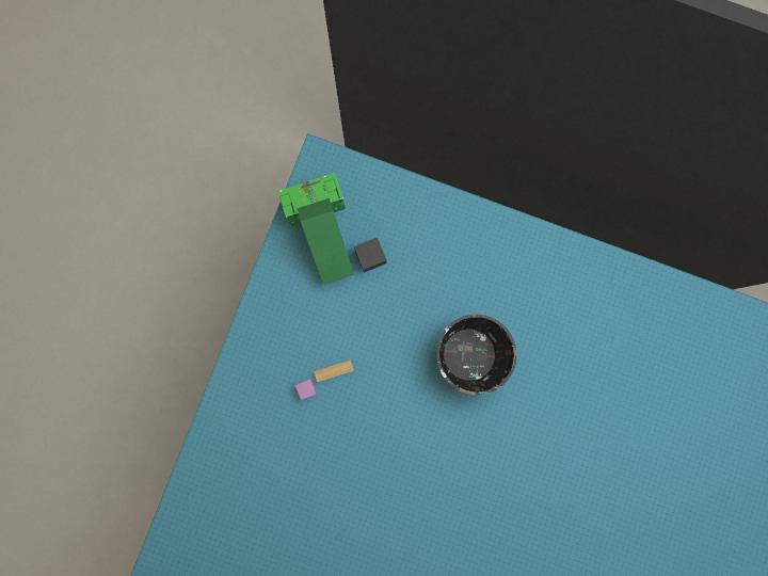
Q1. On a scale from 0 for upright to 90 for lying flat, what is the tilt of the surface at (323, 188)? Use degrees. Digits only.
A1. 90

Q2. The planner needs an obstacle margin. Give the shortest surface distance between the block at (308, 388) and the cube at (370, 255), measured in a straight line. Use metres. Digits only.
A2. 0.20

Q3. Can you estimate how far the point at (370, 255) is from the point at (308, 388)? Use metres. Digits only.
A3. 0.24

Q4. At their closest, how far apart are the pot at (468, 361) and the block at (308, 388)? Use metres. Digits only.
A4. 0.20

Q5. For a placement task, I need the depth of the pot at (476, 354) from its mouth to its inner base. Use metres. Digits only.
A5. 0.08

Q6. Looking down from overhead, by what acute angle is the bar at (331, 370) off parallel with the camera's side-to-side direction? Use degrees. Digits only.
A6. 17

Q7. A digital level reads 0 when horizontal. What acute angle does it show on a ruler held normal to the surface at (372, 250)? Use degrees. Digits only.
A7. 90

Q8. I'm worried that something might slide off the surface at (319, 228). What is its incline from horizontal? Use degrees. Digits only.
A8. 41

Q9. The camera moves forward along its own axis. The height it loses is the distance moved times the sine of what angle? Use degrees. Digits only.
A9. 84

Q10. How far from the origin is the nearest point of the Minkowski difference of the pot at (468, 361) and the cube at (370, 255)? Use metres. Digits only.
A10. 0.15

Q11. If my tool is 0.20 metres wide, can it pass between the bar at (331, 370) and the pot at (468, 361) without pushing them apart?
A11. nope

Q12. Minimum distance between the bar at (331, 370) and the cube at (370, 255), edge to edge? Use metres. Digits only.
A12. 0.15

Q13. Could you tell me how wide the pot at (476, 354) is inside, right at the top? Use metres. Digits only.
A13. 0.12

